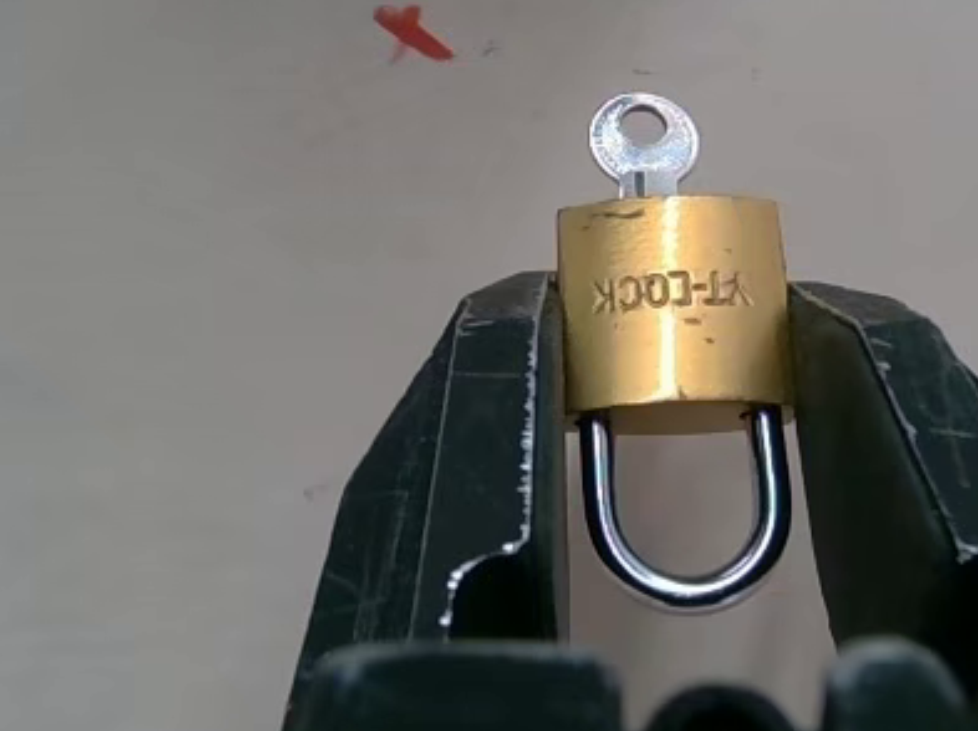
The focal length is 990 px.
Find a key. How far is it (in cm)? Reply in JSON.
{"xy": [643, 145], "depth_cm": 11.3}
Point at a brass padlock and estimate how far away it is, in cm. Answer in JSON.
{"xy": [675, 307], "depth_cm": 9.3}
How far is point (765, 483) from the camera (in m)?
0.092
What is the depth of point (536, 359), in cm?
8.2
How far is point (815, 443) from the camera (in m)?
0.090
